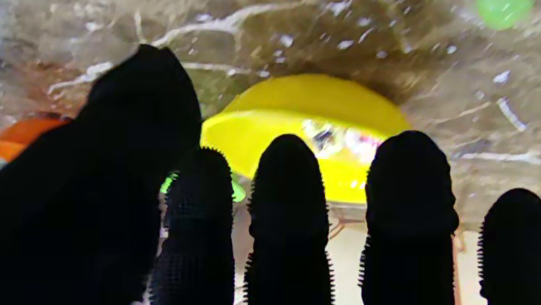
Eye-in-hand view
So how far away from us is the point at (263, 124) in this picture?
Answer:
The point at (263, 124) sits about 0.315 m away.
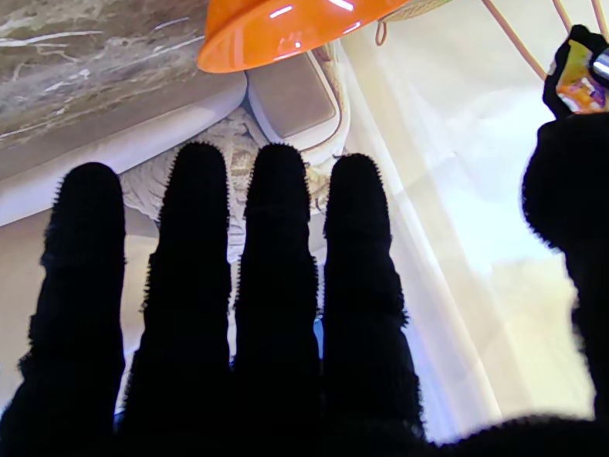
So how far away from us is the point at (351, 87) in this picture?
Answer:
The point at (351, 87) sits about 0.569 m away.
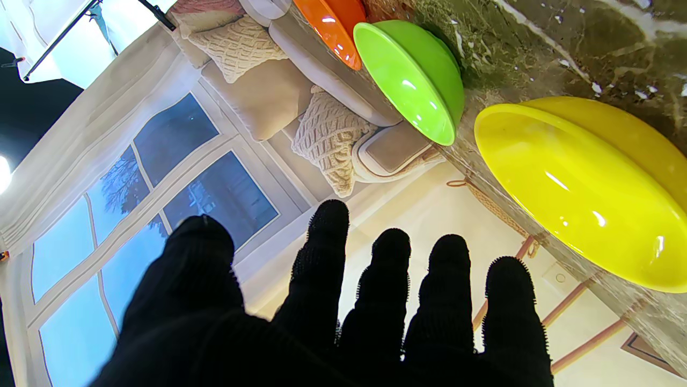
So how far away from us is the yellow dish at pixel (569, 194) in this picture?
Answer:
The yellow dish at pixel (569, 194) sits about 0.218 m away.
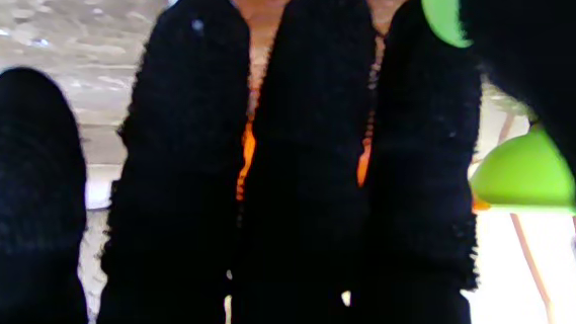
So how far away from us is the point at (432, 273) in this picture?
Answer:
The point at (432, 273) sits about 0.111 m away.
